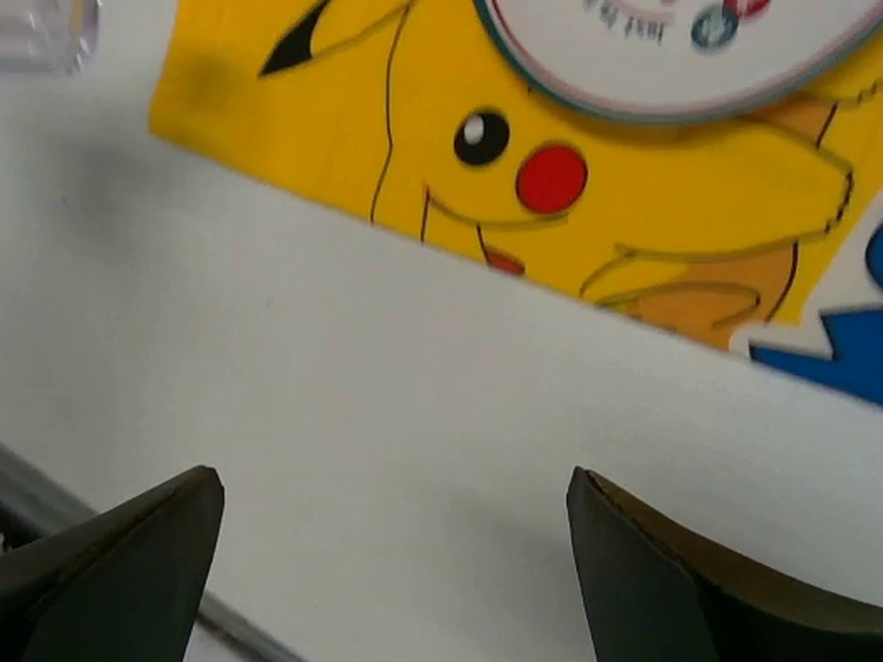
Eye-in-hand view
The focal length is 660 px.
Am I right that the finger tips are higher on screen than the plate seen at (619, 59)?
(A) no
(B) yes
(A)
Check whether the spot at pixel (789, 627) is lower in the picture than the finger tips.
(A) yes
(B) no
(A)
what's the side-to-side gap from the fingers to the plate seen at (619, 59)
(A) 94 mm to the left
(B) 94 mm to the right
(B)
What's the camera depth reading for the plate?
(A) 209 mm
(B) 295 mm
(B)
